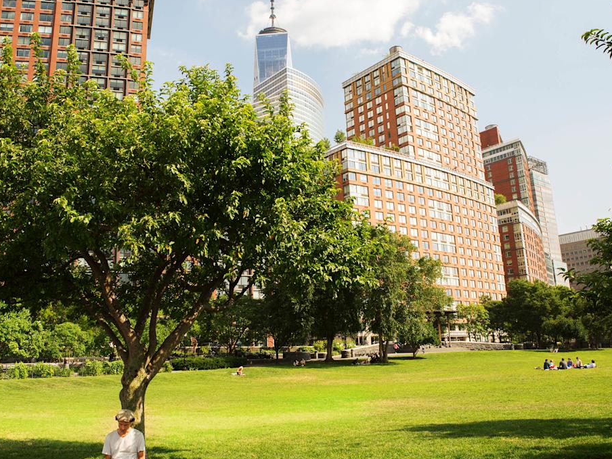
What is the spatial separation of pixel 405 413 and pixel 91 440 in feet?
40.9

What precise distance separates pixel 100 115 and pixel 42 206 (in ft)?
9.77

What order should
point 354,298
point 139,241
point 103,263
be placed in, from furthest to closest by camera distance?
point 354,298 → point 103,263 → point 139,241

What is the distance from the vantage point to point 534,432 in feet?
48.3

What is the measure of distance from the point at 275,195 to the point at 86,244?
411 cm

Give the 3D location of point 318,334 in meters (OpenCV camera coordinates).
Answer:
(1.43, 12.34, 58.26)

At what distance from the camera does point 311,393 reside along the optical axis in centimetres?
3270

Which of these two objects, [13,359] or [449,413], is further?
[13,359]

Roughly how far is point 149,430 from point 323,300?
38.4 metres

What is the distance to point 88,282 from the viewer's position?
1343 cm

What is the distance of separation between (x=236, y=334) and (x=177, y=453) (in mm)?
60904

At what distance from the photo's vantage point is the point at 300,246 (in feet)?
35.9

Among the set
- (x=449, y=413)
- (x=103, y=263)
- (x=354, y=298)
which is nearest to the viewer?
(x=103, y=263)

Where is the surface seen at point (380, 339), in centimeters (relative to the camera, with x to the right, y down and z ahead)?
(866, 1293, 5845)

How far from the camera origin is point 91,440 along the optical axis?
15.8 meters

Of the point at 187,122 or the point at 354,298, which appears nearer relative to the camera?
the point at 187,122

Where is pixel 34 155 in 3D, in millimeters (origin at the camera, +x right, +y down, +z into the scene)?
(-5878, -1604, 10267)

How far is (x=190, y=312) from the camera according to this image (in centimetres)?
1225

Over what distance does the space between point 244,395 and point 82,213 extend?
84.5 feet

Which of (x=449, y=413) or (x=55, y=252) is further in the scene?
(x=449, y=413)

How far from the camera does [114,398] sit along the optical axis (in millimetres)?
30355

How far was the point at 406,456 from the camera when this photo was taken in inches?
466

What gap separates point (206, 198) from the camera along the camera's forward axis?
35.5 feet
